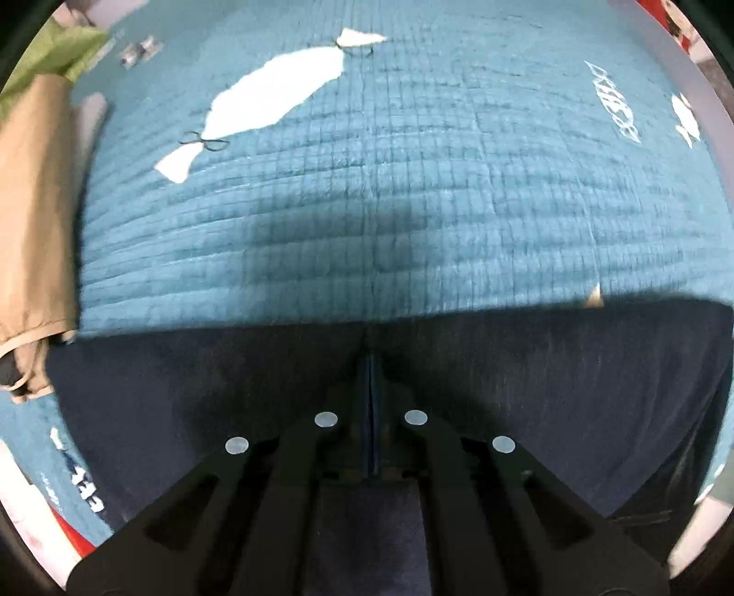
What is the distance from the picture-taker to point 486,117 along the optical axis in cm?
16.2

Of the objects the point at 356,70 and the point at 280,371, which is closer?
the point at 280,371

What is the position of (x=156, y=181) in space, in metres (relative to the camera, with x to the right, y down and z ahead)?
(-0.176, -0.095, 0.172)

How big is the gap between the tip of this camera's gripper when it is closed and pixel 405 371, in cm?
2.0

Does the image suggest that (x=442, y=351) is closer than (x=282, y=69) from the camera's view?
Yes

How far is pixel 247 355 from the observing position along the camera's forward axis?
14.0cm

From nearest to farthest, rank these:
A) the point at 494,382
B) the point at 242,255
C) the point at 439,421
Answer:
the point at 439,421, the point at 494,382, the point at 242,255

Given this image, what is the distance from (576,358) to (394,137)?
0.587 ft

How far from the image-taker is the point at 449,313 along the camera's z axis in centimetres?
14.4

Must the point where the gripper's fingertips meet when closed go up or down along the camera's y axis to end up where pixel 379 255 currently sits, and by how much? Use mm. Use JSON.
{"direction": "up", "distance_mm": 57}

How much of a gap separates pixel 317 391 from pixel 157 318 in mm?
131

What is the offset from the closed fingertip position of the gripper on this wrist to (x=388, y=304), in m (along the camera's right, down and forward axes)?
(0.011, -0.030, 0.022)

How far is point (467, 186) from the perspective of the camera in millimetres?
159

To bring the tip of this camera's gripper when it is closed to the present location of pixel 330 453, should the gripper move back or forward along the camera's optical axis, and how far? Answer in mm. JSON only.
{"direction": "back", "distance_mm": 59}

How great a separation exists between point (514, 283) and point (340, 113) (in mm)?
161

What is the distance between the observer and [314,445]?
0.224ft

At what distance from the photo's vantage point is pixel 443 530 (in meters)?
0.040

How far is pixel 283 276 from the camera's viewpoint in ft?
0.516

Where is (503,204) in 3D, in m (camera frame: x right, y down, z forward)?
(0.086, -0.058, 0.157)

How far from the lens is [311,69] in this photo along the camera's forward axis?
0.565 feet

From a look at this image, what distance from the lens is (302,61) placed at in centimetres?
17.4

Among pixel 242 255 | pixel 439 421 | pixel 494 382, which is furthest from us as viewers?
pixel 242 255

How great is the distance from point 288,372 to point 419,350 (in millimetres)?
67

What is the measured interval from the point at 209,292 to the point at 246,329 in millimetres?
40

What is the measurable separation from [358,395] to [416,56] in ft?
0.824

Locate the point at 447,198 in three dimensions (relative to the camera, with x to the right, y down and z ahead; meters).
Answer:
(0.048, -0.059, 0.159)
